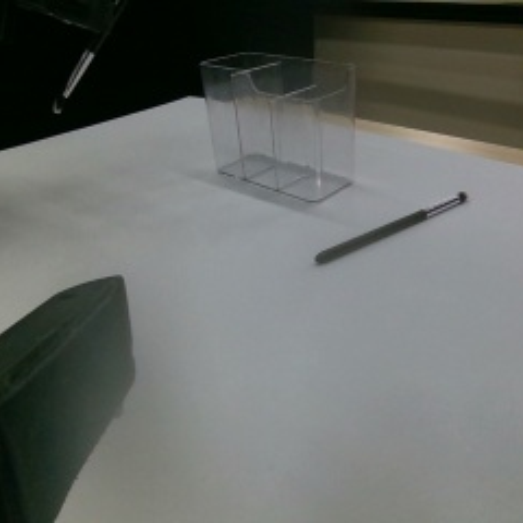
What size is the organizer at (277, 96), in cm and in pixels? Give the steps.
Physical size ~ 12.3 cm
Edges: (277, 55), (277, 190)
Size in the image = 190 - 55 = 135 px
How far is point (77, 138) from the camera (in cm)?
56.8
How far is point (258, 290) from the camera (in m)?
0.295
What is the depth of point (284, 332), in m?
0.262
